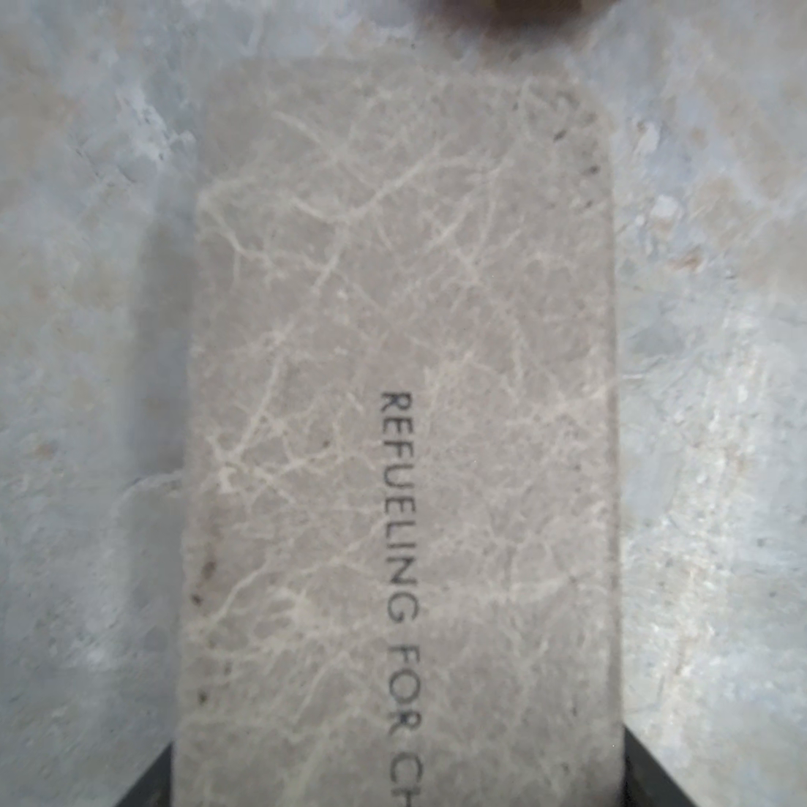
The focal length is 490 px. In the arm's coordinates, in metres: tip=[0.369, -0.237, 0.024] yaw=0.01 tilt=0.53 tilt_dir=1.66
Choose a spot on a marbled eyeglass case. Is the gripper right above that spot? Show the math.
Marbled eyeglass case: pixel (399, 382)
Going straight down, the gripper lands at: (406, 725)
Offset right in the picture ~ 0.000 m
Offset up in the picture ~ 0.058 m
Picture right, in the arm's axes = (cos(yaw), sin(yaw)) = (cos(0.01), sin(0.01)) = (1.000, 0.010)
Picture up, in the arm's axes = (-sin(yaw), cos(yaw)) = (-0.010, 1.000)
Move = offset right * picture right + offset up * picture up = 0.000 * (1.000, 0.010) + 0.058 * (-0.010, 1.000) = (-0.001, 0.058) m
New position = tip + move = (0.369, -0.237) + (-0.001, 0.058) = (0.368, -0.179) m
Distance to move = sqrt((-0.001)**2 + 0.058**2) = 0.058 m
Lined up (within 0.02 m)? 0.058 >= 0.02, so no
